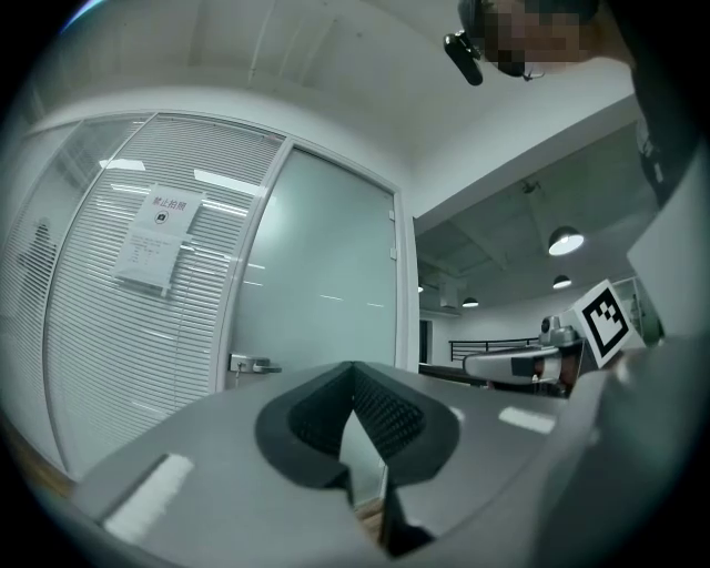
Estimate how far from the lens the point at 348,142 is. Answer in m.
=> roughly 1.108 m
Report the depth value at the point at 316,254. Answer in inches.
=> roughly 31.5 in
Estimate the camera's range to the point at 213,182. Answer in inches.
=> roughly 22.6 in
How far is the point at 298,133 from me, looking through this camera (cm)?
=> roughly 88.4 cm
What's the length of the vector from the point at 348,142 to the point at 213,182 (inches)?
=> roughly 41.0 in
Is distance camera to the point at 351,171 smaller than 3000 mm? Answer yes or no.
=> yes
